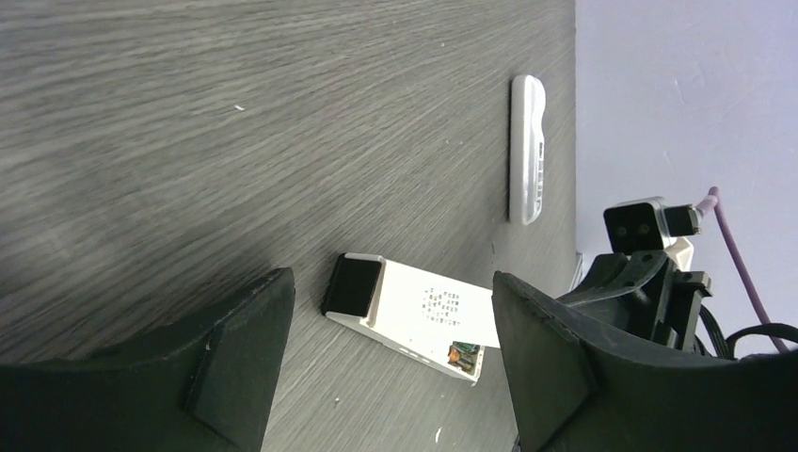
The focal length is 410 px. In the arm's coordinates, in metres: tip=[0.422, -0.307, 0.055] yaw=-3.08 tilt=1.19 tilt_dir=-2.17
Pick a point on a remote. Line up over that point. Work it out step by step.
Remote: pixel (414, 314)
Where the gripper would land: (316, 268)
Offset right in the image ≈ 0.033 m
Offset up in the image ≈ -0.023 m
Image right, in the arm's axes = (cos(yaw), sin(yaw)) = (cos(-3.08), sin(-3.08)) = (-0.998, -0.062)
Image up, in the arm's axes = (-sin(yaw), cos(yaw)) = (0.062, -0.998)
Move = offset right · image right + offset up · image up = 0.033 · (-0.998, -0.062) + (-0.023) · (0.062, -0.998) = (-0.034, 0.021) m
Goal = tip + move = (0.422, -0.307) + (-0.034, 0.021) = (0.388, -0.286) m
Length of the move = √((-0.034)² + 0.021²) = 0.040 m
Lined up already (within 0.02 m)? 0.040 ≥ 0.02, so no
